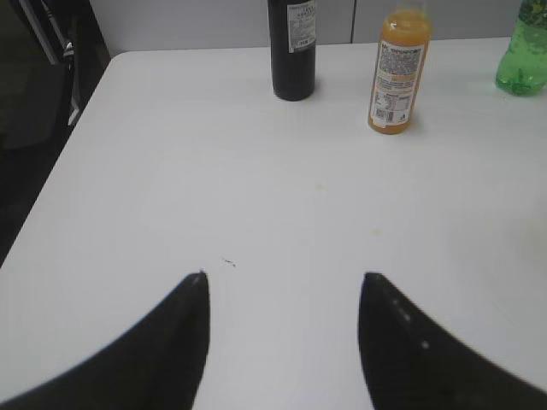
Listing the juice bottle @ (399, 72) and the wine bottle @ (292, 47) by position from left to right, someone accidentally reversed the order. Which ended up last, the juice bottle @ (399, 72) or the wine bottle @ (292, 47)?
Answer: The wine bottle.
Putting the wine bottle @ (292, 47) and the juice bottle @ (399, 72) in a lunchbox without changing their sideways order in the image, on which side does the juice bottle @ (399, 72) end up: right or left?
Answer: Right.
